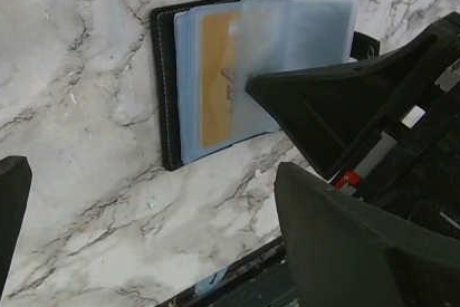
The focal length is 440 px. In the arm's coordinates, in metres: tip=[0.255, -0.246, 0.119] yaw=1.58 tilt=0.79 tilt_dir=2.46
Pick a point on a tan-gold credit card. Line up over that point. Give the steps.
Tan-gold credit card: pixel (219, 26)
Going straight down, the gripper lands at: (47, 105)
Error right in the picture ≈ 0.105 m
Error up in the picture ≈ 0.037 m
Picture right, in the arm's axes = (cos(yaw), sin(yaw)) = (cos(1.58), sin(1.58)) = (-0.009, 1.000)
Picture up, in the arm's axes = (-sin(yaw), cos(yaw)) = (-1.000, -0.009)
Move = error right × picture right + error up × picture up = 0.105 × (-0.009, 1.000) + 0.037 × (-1.000, -0.009) = (-0.038, 0.105) m
Target = tip + move = (0.255, -0.246) + (-0.038, 0.105) = (0.217, -0.141) m
Distance to move = √((-0.038)² + 0.105²) = 0.112 m
Already lined up (within 0.02 m)? 0.112 ≥ 0.02, so no
